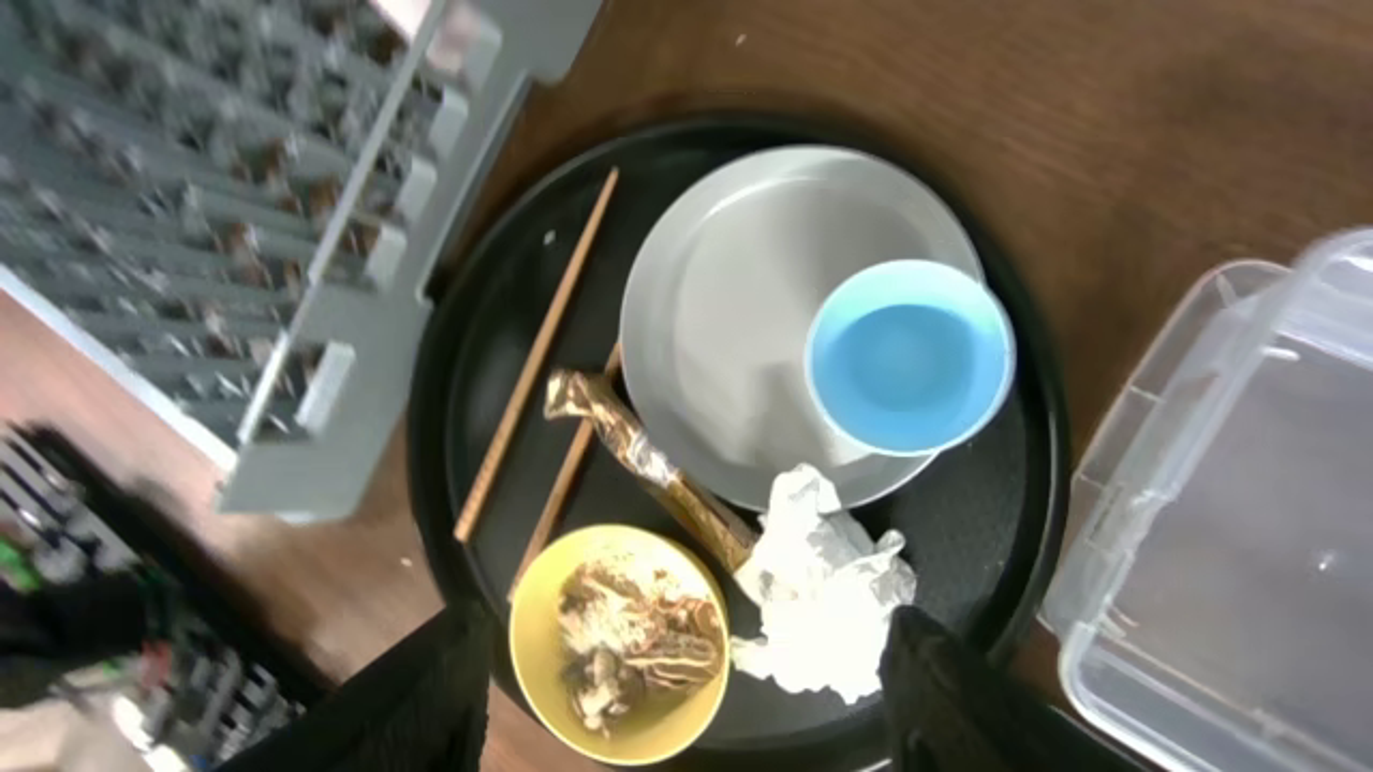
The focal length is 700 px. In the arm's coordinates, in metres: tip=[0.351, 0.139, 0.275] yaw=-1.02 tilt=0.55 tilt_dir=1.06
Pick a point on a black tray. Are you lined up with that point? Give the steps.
Black tray: at (975, 511)
Where the gripper would land: (830, 479)
Error right in the picture ≈ 0.067 m
Error up in the picture ≈ -0.017 m
Picture right, in the arm's axes = (cos(yaw), sin(yaw)) = (cos(-1.02), sin(-1.02)) = (0.523, -0.852)
Picture up, in the arm's axes = (-sin(yaw), cos(yaw)) = (0.852, 0.523)
Move = error right · picture right + error up · picture up = 0.067 · (0.523, -0.852) + (-0.017) · (0.852, 0.523) = (0.021, -0.066) m
New position = tip + move = (0.351, 0.139) + (0.021, -0.066) = (0.372, 0.073) m
Distance to move = √(0.021² + (-0.066)²) = 0.069 m
Lined up (within 0.02 m)? 0.069 ≥ 0.02, so no
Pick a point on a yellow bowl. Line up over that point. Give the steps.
Yellow bowl: at (659, 728)
Where the gripper would land: (830, 479)
Error right in the picture ≈ -0.087 m
Error up in the picture ≈ -0.130 m
Picture right, in the arm's axes = (cos(yaw), sin(yaw)) = (cos(-1.02), sin(-1.02)) = (0.523, -0.852)
Picture up, in the arm's axes = (-sin(yaw), cos(yaw)) = (0.852, 0.523)
Move = error right · picture right + error up · picture up = -0.087 · (0.523, -0.852) + (-0.130) · (0.852, 0.523) = (-0.156, 0.006) m
New position = tip + move = (0.351, 0.139) + (-0.156, 0.006) = (0.195, 0.145) m
Distance to move = √((-0.156)² + 0.006²) = 0.156 m
Lined up before moving (within 0.02 m)? 0.156 ≥ 0.02, so no
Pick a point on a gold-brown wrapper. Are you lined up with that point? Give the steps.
Gold-brown wrapper: at (584, 397)
Where the gripper would land: (830, 479)
Error right in the picture ≈ -0.132 m
Error up in the picture ≈ 0.040 m
Picture right, in the arm's axes = (cos(yaw), sin(yaw)) = (cos(-1.02), sin(-1.02)) = (0.523, -0.852)
Picture up, in the arm's axes = (-sin(yaw), cos(yaw)) = (0.852, 0.523)
Move = error right · picture right + error up · picture up = -0.132 · (0.523, -0.852) + 0.040 · (0.852, 0.523) = (-0.035, 0.133) m
New position = tip + move = (0.351, 0.139) + (-0.035, 0.133) = (0.316, 0.272) m
Distance to move = √((-0.035)² + 0.133²) = 0.138 m
Lined up (within 0.02 m)? 0.138 ≥ 0.02, so no
